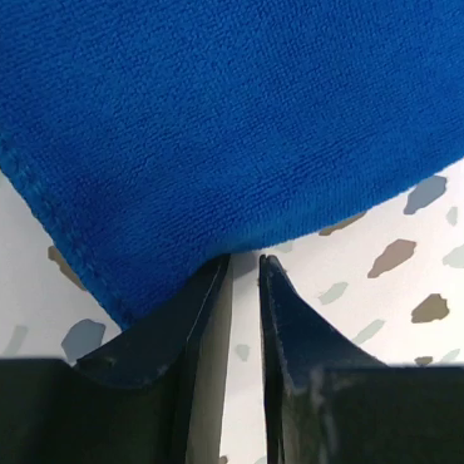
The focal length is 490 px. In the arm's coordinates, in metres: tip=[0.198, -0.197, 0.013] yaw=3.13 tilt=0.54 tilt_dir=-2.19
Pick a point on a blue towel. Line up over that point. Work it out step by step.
Blue towel: pixel (205, 68)
Spot straight below the gripper: (240, 258)
Gap right in the picture ≈ -0.009 m
Gap up in the picture ≈ 0.058 m
Picture right, in the arm's axes = (cos(yaw), sin(yaw)) = (cos(3.13), sin(3.13)) = (-1.000, 0.012)
Picture up, in the arm's axes = (-sin(yaw), cos(yaw)) = (-0.012, -1.000)
Move = gap right × picture right + gap up × picture up = -0.009 × (-1.000, 0.012) + 0.058 × (-0.012, -1.000) = (0.008, -0.058) m
New position = tip + move = (0.198, -0.197) + (0.008, -0.058) = (0.206, -0.255) m
Distance to move = √(0.008² + (-0.058)²) = 0.059 m
Already lined up (within 0.02 m)? 0.059 ≥ 0.02, so no
